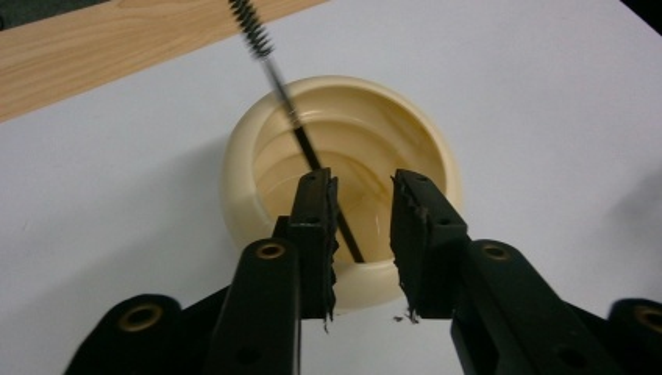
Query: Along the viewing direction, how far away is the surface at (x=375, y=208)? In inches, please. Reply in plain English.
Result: 8.9 inches from the camera.
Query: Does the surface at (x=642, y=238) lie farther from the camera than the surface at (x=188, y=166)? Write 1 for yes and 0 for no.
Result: 1
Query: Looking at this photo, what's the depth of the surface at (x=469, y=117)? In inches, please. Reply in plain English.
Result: It's 11.1 inches away.
